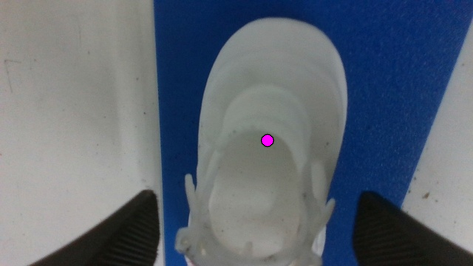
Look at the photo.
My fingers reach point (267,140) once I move 0.6 cm to the right, 2.7 cm up and 1.4 cm forward.
